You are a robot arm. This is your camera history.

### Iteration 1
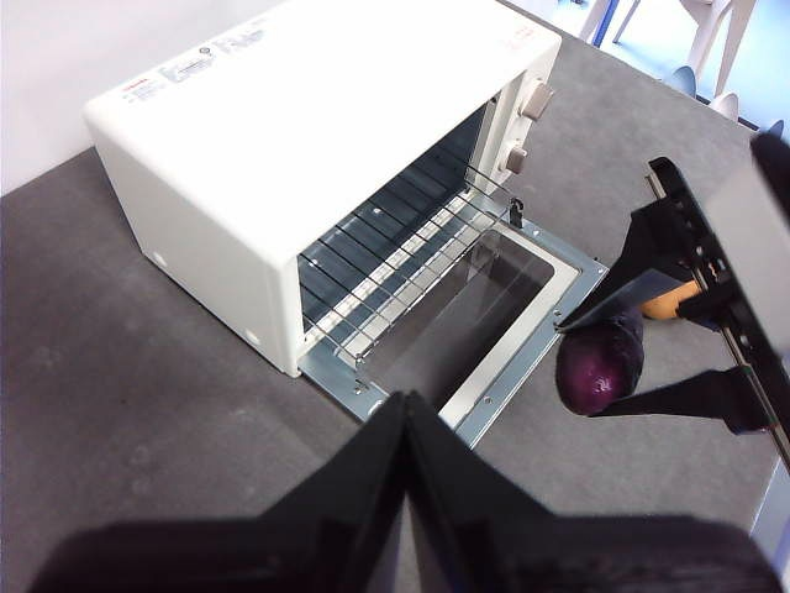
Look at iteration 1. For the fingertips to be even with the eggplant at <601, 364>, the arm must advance 0.169 m.

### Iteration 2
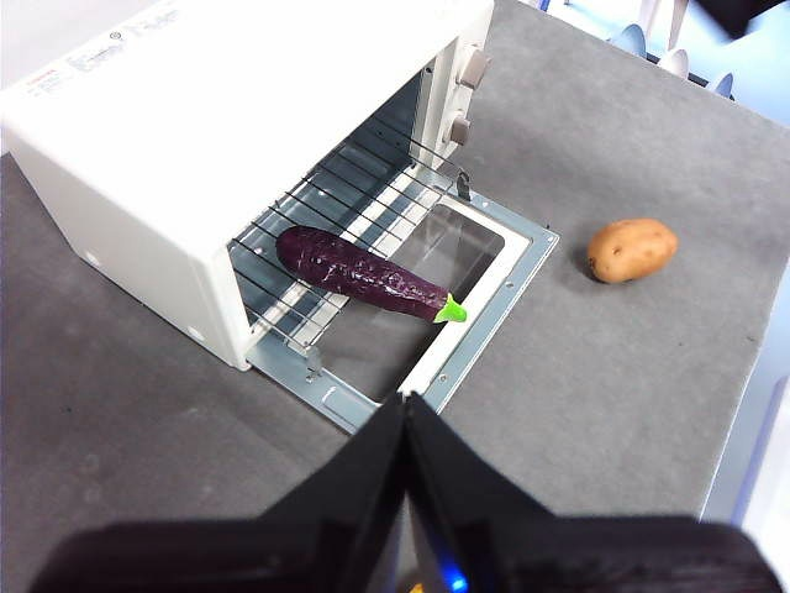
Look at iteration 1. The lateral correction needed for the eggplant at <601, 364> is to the right.
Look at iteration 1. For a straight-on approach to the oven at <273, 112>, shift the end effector 0.098 m to the left and 0.054 m up.
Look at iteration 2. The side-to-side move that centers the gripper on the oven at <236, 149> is 0.113 m to the left.
